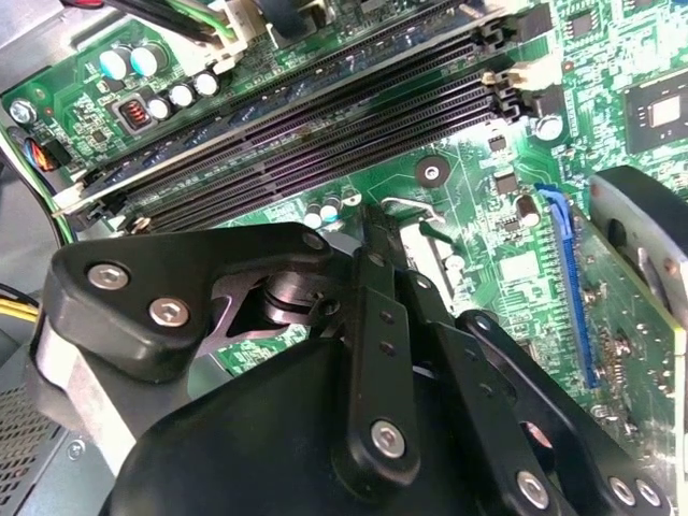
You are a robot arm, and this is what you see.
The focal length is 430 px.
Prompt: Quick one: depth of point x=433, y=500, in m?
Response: ~0.066 m

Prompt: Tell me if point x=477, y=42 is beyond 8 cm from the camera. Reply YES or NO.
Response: YES

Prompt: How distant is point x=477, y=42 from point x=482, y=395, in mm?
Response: ~95 mm

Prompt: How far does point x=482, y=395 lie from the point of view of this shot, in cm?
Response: ~8.4 cm

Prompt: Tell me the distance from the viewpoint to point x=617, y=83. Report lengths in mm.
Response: ~128 mm

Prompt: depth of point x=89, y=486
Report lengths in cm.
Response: ~14.2 cm

